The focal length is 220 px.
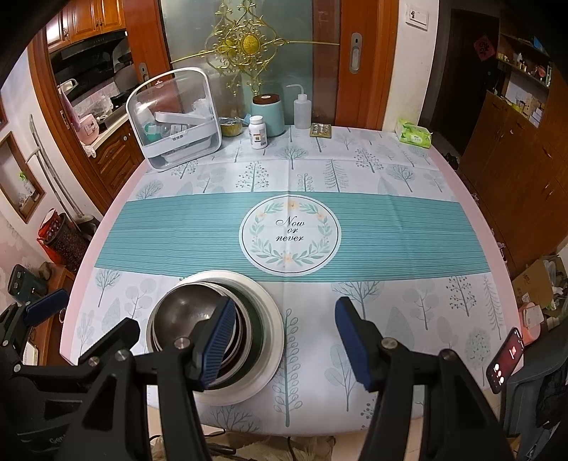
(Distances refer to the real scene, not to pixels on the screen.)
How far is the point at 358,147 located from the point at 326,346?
593 mm

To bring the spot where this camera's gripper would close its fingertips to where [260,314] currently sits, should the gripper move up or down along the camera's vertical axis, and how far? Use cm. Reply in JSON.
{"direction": "down", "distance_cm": 6.9}

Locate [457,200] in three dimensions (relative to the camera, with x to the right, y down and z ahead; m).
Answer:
(0.515, -0.131, 0.486)

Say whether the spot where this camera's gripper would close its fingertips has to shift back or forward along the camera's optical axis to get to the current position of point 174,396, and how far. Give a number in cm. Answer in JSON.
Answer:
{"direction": "back", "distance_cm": 7.7}

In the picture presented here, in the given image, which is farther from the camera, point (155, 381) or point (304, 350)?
point (304, 350)

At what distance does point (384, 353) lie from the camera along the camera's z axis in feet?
0.247

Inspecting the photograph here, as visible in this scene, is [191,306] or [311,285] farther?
[311,285]

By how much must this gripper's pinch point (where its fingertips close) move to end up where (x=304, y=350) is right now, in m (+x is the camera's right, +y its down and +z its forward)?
(0.029, 0.128, 0.177)

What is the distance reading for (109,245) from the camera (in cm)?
43.4

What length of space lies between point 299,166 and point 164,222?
1.254 feet

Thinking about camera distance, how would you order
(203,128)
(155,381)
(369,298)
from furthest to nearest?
(203,128) > (369,298) > (155,381)

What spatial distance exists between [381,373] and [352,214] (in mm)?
423

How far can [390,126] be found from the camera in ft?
2.289

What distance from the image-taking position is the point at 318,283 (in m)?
0.371

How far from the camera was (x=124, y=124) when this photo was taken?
113.9 centimetres

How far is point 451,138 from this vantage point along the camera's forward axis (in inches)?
83.60

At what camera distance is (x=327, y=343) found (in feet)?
1.020

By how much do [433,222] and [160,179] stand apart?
776 mm

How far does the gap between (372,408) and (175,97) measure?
871 millimetres

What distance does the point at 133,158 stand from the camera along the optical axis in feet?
4.395

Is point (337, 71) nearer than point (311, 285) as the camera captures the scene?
No

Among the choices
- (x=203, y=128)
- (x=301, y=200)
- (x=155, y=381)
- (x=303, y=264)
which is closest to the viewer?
(x=155, y=381)

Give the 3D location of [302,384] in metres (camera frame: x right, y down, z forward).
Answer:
(0.027, 0.210, 0.276)

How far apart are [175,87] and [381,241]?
27.51 inches

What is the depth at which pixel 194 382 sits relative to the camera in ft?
0.217

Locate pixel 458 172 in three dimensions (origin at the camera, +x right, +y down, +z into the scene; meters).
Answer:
(1.852, -0.771, 1.677)

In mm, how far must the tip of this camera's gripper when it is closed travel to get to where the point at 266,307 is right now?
212
